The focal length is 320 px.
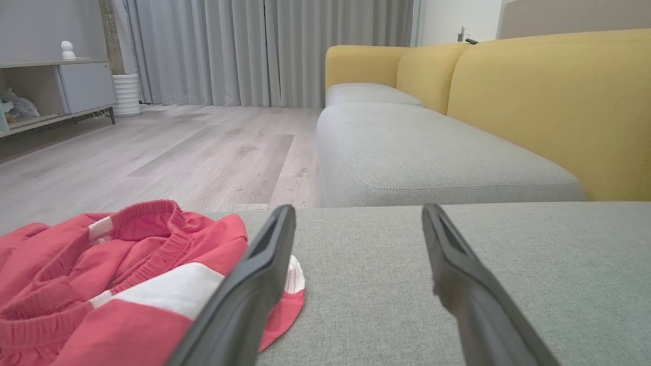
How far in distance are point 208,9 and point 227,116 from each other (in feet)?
3.938

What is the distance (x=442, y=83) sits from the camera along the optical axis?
1644 mm

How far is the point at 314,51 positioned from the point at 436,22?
53.38 inches

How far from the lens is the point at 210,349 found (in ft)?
0.210

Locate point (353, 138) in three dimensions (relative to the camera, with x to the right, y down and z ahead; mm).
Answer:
(82, -128, 907)

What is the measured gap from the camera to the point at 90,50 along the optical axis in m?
2.812

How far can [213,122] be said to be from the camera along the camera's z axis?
2.801 metres

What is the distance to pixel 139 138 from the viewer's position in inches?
88.53

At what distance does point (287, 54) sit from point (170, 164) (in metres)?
2.184

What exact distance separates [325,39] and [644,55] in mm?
3175

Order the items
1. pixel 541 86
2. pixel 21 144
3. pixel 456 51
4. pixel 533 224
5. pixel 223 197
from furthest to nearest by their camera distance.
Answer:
pixel 21 144 → pixel 456 51 → pixel 223 197 → pixel 541 86 → pixel 533 224

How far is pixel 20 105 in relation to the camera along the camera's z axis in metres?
1.984

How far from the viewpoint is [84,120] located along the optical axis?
2746 mm

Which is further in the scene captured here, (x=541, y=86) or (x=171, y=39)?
(x=171, y=39)

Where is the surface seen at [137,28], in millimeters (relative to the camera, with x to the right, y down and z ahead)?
(-1903, -1567, 3346)

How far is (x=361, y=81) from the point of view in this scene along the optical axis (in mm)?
2769

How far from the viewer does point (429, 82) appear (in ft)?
6.020

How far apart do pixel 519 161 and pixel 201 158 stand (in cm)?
163.3

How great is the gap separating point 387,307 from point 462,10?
2446mm

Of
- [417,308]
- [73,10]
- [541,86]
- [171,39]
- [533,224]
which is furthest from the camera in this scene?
[171,39]

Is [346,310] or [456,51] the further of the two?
[456,51]

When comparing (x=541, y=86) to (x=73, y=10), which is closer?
(x=541, y=86)

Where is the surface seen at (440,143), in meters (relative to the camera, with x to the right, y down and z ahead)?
(0.294, -0.101, 0.784)
